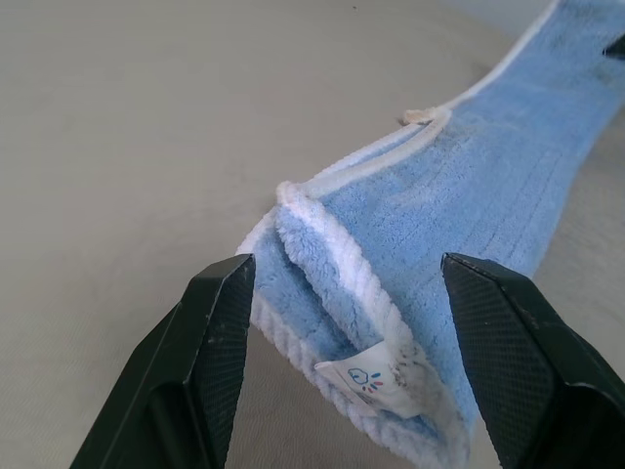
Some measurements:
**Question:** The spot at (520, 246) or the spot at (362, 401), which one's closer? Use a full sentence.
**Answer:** Between the spot at (520, 246) and the spot at (362, 401), the nearer to the camera turns out to be the spot at (362, 401).

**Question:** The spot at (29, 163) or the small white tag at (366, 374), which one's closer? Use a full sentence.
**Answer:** Between the spot at (29, 163) and the small white tag at (366, 374), the nearer to the camera turns out to be the small white tag at (366, 374).

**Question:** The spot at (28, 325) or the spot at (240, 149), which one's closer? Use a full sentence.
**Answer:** Between the spot at (28, 325) and the spot at (240, 149), the nearer to the camera turns out to be the spot at (28, 325).

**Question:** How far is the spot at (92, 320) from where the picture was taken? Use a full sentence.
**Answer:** The depth at the spot at (92, 320) is 4.8 inches.

